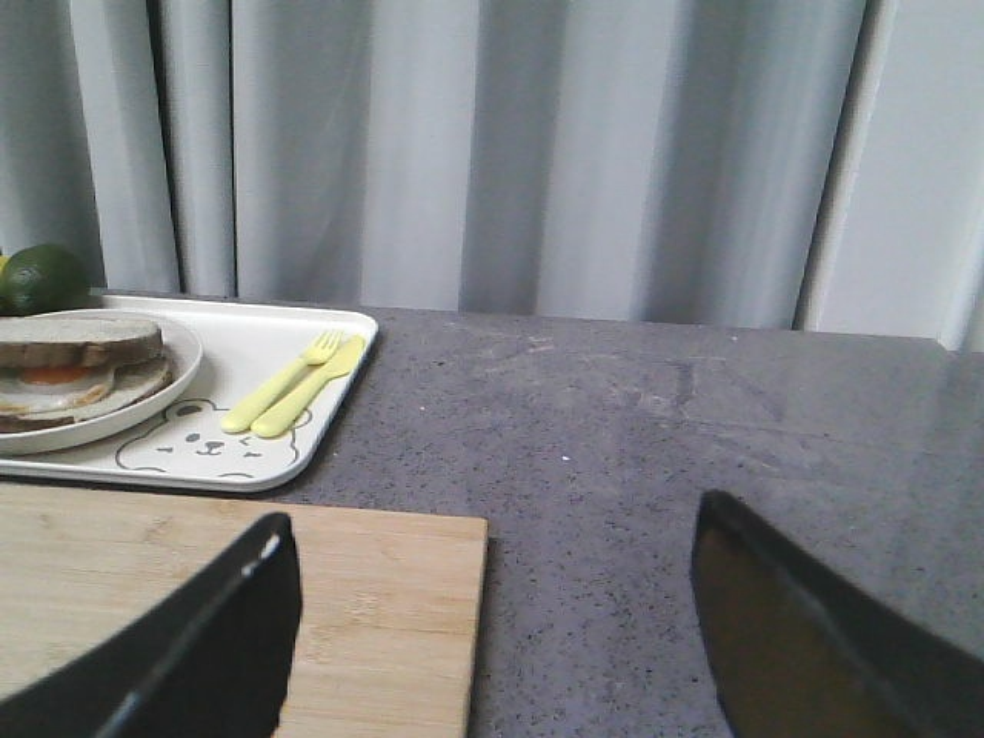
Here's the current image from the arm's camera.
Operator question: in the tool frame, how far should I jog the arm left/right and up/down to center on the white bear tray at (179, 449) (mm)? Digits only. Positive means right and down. -208, +165
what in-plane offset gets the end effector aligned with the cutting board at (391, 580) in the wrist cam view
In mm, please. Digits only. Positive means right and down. -52, +166
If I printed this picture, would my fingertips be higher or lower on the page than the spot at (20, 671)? higher
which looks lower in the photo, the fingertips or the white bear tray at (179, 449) the fingertips
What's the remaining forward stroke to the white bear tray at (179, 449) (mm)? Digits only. 347
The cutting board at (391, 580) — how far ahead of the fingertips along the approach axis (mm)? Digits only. 213
